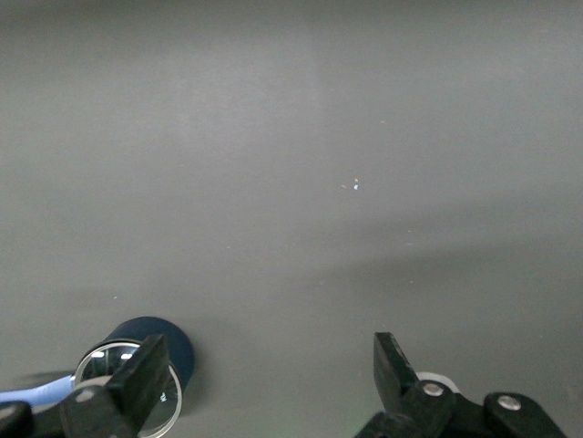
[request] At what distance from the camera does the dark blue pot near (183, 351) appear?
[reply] The dark blue pot near (183, 351) sits about 59.4 centimetres away.
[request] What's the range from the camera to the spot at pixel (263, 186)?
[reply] Its depth is about 55.4 centimetres.
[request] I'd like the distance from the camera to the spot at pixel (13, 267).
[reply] It's about 59.8 centimetres away.
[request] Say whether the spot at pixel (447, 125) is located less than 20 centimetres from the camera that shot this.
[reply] no
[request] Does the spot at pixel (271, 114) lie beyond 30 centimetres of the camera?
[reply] yes
